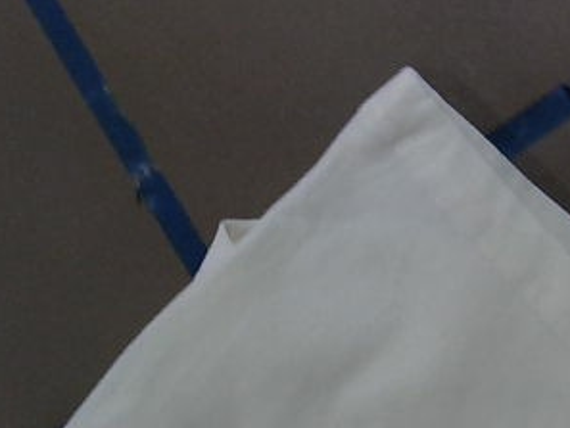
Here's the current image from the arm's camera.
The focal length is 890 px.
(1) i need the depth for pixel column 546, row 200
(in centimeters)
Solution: Approximately 25.3 centimeters.
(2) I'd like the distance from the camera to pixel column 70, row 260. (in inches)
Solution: Approximately 12.2 inches.
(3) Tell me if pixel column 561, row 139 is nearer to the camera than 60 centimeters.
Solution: Yes.
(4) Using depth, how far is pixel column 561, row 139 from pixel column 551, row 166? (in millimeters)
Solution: Approximately 8 millimeters.
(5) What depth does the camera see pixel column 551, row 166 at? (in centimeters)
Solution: Approximately 25.9 centimeters.
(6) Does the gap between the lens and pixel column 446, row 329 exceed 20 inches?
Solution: No.
